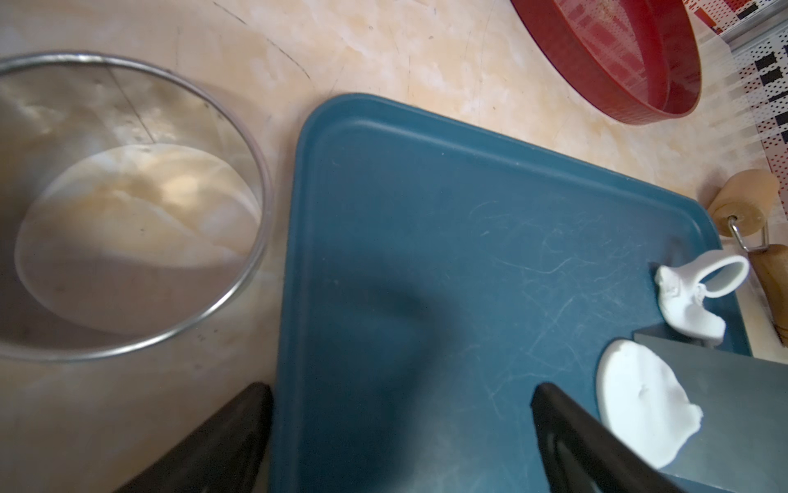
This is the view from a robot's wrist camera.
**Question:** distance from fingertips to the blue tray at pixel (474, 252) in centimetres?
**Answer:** 7.7 cm.

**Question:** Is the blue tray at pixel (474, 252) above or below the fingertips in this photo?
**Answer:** Above.

